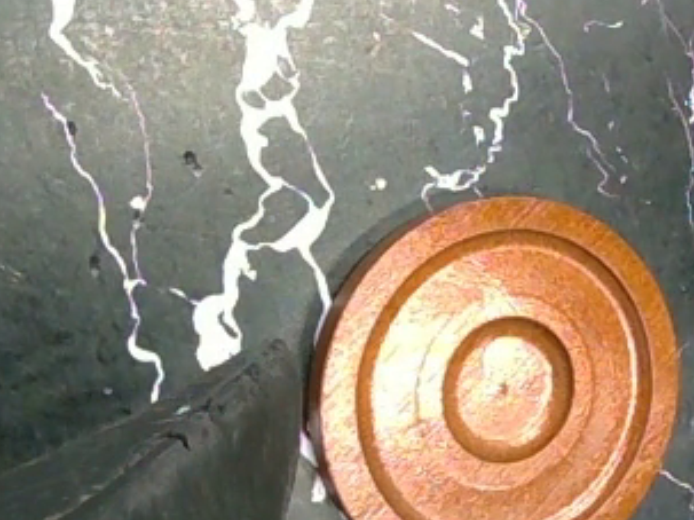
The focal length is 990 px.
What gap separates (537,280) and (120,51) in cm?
12.2

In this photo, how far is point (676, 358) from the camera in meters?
0.299

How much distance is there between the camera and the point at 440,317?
10.53 inches

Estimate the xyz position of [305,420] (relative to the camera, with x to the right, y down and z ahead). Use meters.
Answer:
(-0.010, 0.042, 0.269)

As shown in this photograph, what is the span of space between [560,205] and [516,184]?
1.6cm

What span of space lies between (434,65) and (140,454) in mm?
190

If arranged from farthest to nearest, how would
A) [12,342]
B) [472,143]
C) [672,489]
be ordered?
[672,489] > [472,143] > [12,342]

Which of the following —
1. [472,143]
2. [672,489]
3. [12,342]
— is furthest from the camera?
[672,489]

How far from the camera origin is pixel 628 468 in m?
0.283

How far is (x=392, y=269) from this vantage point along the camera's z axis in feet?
0.855

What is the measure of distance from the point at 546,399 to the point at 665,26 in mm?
120

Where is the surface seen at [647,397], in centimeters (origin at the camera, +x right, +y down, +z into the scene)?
(8.9, 4.1, 28.4)

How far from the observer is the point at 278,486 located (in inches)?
5.68

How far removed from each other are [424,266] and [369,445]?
0.160 feet

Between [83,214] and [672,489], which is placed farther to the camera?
[672,489]

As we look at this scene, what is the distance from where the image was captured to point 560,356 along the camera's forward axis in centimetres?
28.0

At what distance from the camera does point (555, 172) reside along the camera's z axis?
0.285 m

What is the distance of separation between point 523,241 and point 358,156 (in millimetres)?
50

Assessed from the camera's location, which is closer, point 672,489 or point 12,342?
point 12,342

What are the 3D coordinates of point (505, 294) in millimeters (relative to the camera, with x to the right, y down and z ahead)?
(44, 10, 272)

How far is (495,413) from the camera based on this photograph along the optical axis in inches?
10.85

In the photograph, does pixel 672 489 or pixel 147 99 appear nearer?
pixel 147 99

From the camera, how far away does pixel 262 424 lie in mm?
137
